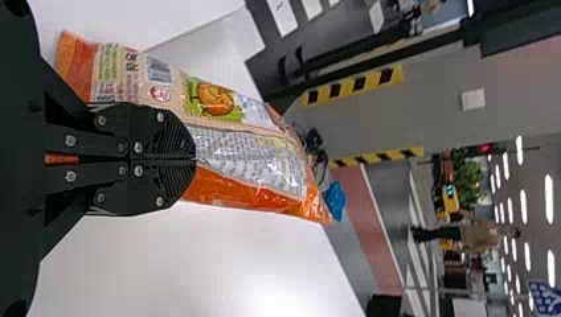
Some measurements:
Farther one, pixel 76,297 or pixel 295,35?
pixel 295,35
How far is pixel 125,300 from where the picture was taken? A rough figure will do.
1 foot
I need the actual distance from pixel 327,111 to pixel 125,300, not the on-screen one. A rough figure will do.
7 feet
Which sits further from the lens, pixel 364,295 or pixel 236,267?
pixel 364,295
Length of the straight line joining pixel 295,35 and pixel 236,267? A rough figure will do.
8 feet
Pixel 359,24 is how far from the camera? A rough figure will do.
16 feet
Along the viewing direction, how far away is pixel 327,111? A rough figure will do.
8 feet
distance pixel 359,24 and pixel 76,297
A rough figure will do.
17 feet
